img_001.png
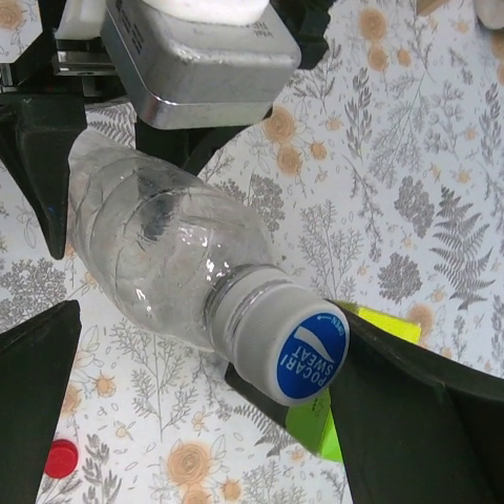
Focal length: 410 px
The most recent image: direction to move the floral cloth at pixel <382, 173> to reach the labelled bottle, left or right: left
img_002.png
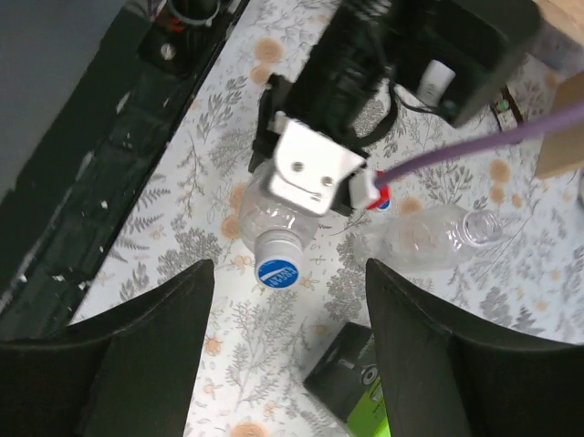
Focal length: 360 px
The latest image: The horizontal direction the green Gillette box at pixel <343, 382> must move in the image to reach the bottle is right.
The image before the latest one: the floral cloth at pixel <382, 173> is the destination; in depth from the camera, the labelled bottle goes farther
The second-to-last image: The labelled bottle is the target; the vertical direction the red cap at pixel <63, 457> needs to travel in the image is up.
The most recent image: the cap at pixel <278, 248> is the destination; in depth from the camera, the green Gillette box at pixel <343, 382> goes closer
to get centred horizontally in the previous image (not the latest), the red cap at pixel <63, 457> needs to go right.
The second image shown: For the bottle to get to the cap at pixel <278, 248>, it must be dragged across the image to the left.
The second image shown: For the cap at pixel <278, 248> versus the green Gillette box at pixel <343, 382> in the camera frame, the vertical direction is up.
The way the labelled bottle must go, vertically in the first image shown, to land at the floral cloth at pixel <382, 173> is up.
